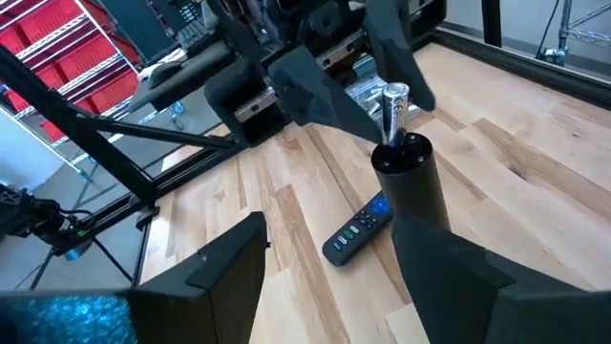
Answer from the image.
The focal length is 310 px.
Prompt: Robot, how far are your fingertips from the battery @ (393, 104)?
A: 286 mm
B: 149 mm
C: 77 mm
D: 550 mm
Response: C

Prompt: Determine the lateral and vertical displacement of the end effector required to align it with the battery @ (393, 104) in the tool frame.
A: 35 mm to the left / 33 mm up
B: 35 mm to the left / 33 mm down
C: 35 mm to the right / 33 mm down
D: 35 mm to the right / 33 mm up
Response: D

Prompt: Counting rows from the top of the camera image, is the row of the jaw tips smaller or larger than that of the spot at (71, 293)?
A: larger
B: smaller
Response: B

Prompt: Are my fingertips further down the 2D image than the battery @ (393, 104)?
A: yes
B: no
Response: A

